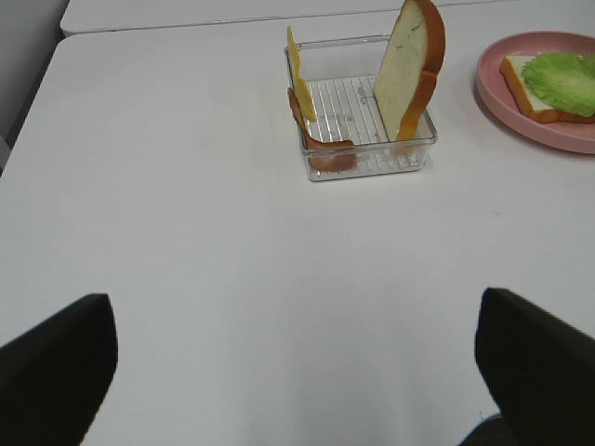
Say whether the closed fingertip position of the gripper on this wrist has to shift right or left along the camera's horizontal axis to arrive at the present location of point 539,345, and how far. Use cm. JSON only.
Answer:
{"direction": "right", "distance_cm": 5.0}

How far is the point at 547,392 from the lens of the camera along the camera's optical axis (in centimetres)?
9.3

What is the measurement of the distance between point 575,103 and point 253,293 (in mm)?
400

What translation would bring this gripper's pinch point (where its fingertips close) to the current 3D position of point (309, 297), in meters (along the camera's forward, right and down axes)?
(0.273, 0.012, 0.050)

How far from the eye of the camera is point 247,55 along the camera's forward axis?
635 millimetres

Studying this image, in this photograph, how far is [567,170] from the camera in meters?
0.480

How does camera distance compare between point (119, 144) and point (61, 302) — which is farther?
point (119, 144)

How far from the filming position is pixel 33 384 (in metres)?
0.085

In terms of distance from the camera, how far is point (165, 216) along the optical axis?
0.457m

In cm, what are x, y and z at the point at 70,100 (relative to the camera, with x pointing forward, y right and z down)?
(58.0, -28.3, -12.8)

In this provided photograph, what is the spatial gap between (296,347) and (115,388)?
0.458ft

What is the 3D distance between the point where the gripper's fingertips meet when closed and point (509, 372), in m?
0.052

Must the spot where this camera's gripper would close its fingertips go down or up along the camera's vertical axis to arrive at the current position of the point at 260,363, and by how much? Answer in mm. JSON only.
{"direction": "down", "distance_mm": 94}

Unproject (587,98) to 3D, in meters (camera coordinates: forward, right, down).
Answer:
(0.504, 0.317, -0.114)

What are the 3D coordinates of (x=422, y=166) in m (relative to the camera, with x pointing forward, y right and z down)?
(0.489, 0.135, -0.038)

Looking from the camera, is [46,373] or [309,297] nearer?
[46,373]

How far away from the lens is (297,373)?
353mm

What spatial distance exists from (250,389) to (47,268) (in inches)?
8.70

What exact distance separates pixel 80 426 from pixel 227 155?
1.379 ft

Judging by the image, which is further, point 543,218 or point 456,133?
point 456,133

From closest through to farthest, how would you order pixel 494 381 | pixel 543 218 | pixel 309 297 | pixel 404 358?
pixel 494 381, pixel 404 358, pixel 309 297, pixel 543 218

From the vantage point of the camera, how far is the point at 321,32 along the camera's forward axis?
66.6cm

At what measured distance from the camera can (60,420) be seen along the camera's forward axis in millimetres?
95

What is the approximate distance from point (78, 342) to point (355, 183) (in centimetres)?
39.6

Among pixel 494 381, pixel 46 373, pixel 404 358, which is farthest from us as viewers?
pixel 404 358

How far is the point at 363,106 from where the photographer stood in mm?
556

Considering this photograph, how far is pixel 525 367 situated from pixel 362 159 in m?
0.372
